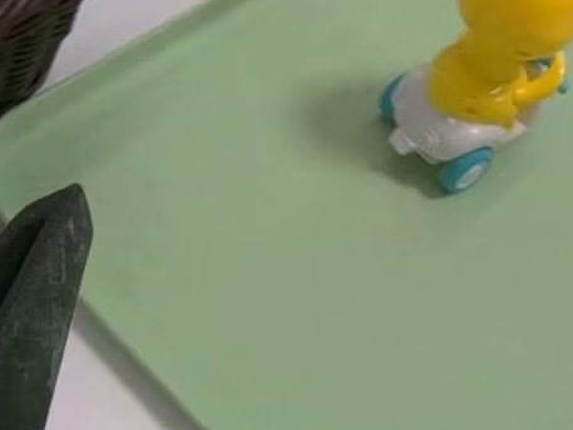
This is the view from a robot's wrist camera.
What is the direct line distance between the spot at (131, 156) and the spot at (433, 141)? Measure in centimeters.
13.2
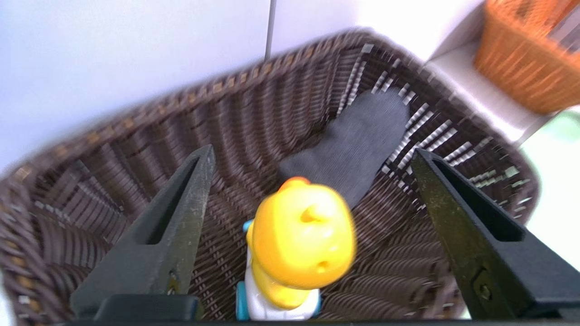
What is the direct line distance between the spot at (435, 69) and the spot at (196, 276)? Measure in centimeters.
42.7
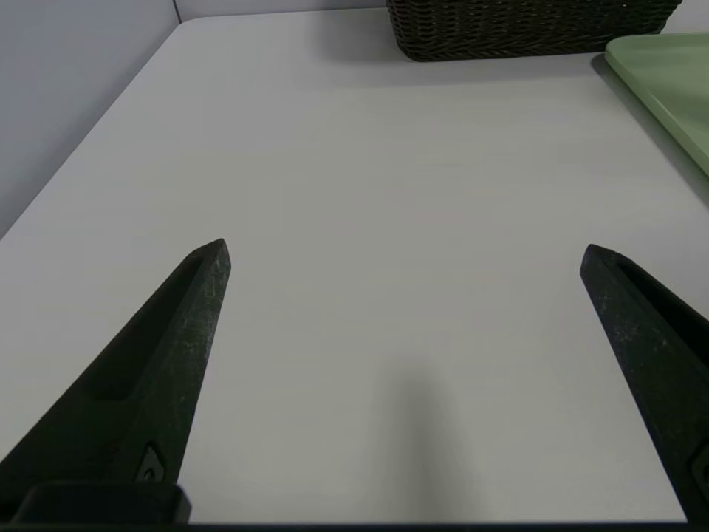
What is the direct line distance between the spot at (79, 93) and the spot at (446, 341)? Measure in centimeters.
36.4
